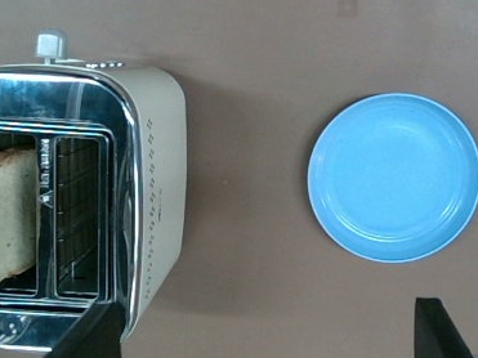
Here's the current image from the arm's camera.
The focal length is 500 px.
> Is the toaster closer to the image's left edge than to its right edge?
yes
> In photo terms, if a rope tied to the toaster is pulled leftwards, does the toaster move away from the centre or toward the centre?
away from the centre
